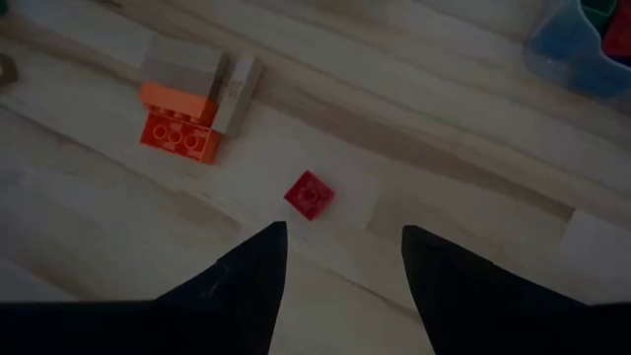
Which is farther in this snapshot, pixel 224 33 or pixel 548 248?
pixel 224 33

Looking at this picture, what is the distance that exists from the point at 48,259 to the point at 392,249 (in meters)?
0.340

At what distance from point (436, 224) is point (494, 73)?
144 mm

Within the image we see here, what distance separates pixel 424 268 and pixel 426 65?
248 mm

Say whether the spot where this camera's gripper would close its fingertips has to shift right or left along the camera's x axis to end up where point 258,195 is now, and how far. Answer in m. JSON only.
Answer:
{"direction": "left", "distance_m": 0.066}

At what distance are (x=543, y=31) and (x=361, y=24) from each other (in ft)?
0.494

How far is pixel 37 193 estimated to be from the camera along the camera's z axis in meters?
0.325

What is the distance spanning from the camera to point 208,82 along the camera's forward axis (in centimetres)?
29.3

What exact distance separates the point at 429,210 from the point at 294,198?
0.119m

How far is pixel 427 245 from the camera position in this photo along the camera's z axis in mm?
86

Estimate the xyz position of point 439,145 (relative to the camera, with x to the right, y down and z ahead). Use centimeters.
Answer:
(10.7, -3.0, 28.3)

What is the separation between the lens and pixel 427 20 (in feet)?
0.957

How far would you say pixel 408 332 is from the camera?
0.276 meters

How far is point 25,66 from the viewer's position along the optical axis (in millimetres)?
336

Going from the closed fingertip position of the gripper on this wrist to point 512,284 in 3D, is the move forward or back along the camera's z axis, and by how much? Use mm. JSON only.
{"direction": "back", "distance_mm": 45}

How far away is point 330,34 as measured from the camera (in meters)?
0.301

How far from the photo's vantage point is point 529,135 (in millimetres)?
275

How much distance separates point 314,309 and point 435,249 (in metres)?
0.229

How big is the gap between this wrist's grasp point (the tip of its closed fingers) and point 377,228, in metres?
0.182

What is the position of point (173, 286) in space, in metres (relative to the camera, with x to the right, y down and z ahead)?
(-0.139, 0.102, 0.303)

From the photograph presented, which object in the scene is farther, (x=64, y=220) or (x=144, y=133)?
(x=64, y=220)

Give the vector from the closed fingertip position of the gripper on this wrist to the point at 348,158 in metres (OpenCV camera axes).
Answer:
(0.017, -0.038, 0.182)

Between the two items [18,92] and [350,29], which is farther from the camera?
[18,92]

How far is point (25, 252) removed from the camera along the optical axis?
1.057 feet

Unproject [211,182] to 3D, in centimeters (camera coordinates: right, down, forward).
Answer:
(-10.2, 0.4, 30.5)
